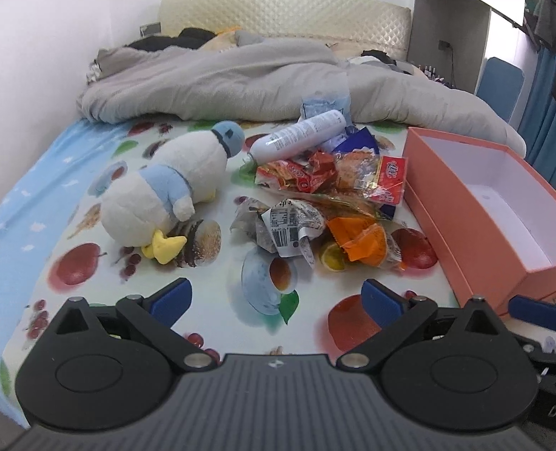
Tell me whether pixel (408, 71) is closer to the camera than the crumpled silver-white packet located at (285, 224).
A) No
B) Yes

A) No

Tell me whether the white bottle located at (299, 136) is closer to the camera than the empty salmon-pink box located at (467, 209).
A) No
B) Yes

A) No

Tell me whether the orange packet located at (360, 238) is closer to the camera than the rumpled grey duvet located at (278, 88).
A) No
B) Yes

B) Yes

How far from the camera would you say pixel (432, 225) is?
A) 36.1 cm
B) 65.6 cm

A) 36.1 cm

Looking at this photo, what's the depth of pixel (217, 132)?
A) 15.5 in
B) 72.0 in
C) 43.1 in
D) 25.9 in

A) 15.5 in

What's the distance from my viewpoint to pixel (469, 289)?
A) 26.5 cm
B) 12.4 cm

A) 26.5 cm

